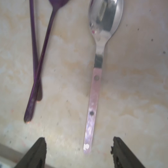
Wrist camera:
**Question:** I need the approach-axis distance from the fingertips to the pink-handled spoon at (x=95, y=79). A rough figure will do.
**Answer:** 7 cm

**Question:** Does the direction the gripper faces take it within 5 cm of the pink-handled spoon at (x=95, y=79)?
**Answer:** yes

